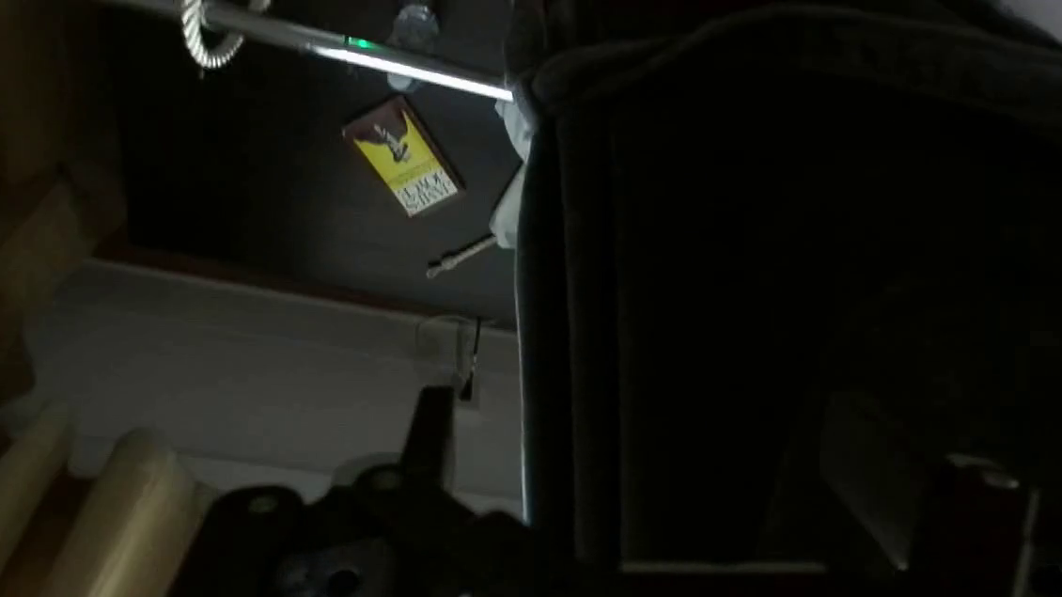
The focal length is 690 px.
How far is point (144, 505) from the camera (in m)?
1.059
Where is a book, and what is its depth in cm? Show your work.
Pixel: (388, 134)
Edge pixels: (370, 111), (433, 206)
Size in pixels = √((433 − 370)² + (206 − 111)²) = 114 px
Actual size ≈ 17.9 cm
Depth = focal length × actual size / size in pixels = 690 × 17.9 / 114 = 108.3 cm
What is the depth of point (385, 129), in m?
1.055
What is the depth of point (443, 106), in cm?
103.3
